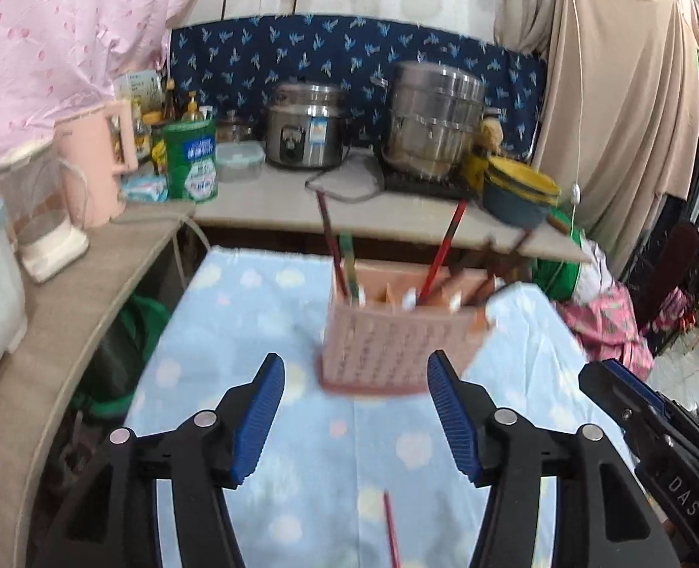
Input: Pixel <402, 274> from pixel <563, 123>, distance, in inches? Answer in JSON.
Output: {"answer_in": 42.2}
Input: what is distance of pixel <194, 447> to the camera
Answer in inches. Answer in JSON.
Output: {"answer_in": 2.5}
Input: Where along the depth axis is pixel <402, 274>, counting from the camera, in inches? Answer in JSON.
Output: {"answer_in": 12.7}
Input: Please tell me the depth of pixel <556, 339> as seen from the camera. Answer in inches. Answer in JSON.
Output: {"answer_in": 18.4}
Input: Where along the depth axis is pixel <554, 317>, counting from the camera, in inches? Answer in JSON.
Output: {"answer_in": 20.4}
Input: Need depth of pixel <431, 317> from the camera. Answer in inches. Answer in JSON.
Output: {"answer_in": 10.9}
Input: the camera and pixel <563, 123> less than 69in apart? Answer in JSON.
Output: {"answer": true}
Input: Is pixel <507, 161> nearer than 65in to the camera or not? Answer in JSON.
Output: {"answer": true}
